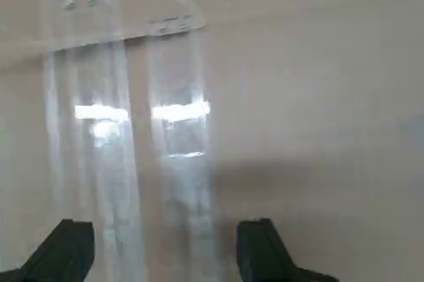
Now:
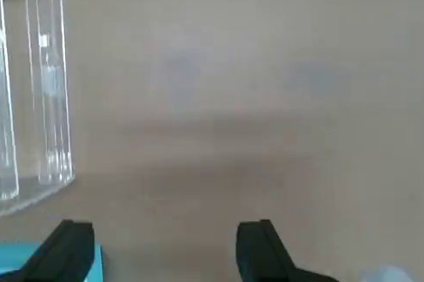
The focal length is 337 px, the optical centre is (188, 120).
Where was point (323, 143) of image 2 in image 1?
out of view
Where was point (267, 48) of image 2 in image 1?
out of view
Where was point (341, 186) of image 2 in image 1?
out of view
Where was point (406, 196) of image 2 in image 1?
out of view
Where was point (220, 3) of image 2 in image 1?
out of view
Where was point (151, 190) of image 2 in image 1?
out of view
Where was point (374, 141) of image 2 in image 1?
out of view
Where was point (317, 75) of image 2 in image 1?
out of view
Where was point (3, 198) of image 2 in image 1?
out of view
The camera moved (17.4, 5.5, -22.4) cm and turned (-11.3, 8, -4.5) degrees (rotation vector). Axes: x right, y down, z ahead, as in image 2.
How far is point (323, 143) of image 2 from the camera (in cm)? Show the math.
Same point in image 1: out of view, so can't triangulate
Estimated depth ≈ 54.8 cm
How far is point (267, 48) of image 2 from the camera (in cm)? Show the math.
Same point in image 1: out of view, so can't triangulate
Estimated depth ≈ 52.9 cm
